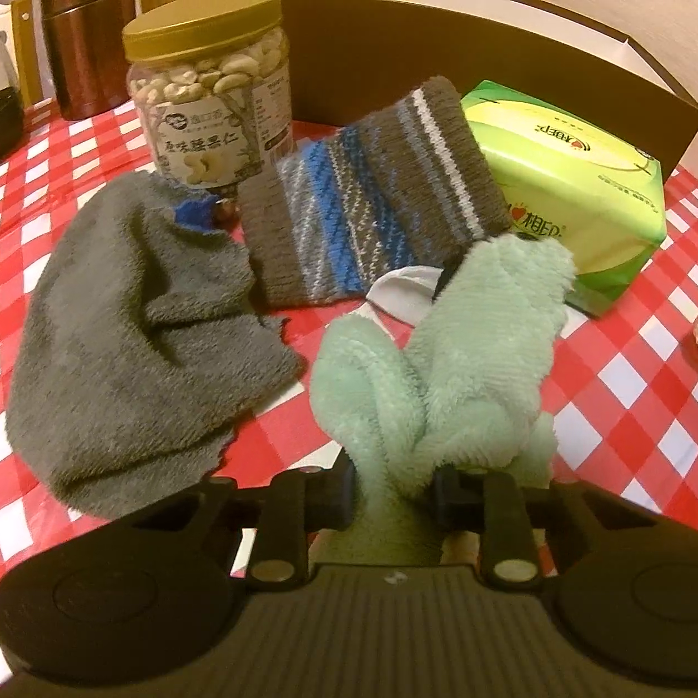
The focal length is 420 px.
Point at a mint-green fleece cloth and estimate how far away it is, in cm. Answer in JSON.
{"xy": [459, 397], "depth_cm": 12.3}
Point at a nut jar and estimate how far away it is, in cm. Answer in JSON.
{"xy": [209, 89], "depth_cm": 16.7}
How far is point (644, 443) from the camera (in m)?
0.20
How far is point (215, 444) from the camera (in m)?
0.17
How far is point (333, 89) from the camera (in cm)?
28.1
